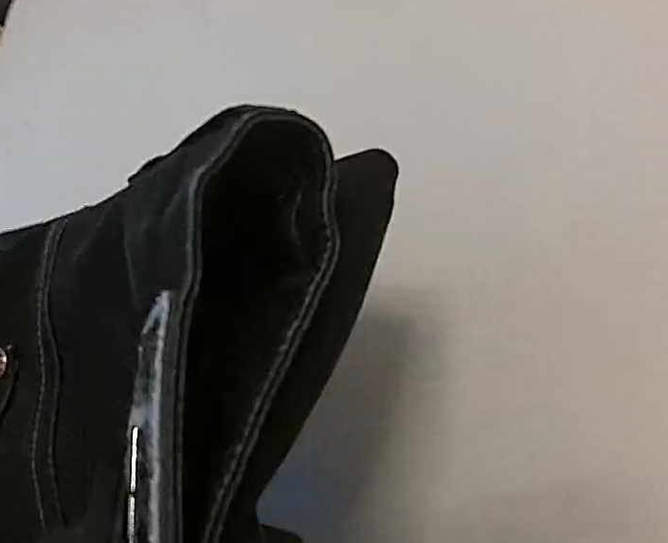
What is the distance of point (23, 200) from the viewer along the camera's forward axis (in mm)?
412

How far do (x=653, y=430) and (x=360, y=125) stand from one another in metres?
0.19

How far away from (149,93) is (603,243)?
32.0cm

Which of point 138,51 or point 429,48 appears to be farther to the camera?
point 138,51

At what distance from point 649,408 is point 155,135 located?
323mm

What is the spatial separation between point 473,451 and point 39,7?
722 mm

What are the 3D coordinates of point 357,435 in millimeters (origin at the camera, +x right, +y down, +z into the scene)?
(10, 61, 216)

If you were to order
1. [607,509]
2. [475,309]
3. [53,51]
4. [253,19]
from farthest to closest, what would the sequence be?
[53,51]
[253,19]
[475,309]
[607,509]

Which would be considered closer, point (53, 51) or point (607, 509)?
point (607, 509)

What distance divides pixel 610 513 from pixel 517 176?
0.444 ft

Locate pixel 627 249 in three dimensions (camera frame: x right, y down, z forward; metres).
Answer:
(0.114, -0.011, 0.203)

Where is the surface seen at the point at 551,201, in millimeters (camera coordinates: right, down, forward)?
(90, -29, 226)

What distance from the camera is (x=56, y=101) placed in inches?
18.19

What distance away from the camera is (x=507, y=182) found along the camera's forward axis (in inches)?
9.38

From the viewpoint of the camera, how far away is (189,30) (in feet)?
1.35

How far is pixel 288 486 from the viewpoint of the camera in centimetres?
21.7

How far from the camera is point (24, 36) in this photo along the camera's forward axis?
1.956 ft

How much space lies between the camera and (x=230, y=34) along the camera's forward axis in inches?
14.99

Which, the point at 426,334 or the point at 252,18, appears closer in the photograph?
the point at 426,334

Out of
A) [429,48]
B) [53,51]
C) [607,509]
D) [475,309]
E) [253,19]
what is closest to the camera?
[607,509]

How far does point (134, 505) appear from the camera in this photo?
0.09m

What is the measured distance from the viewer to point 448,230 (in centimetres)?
24.0

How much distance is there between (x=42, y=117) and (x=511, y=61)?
1.306 feet
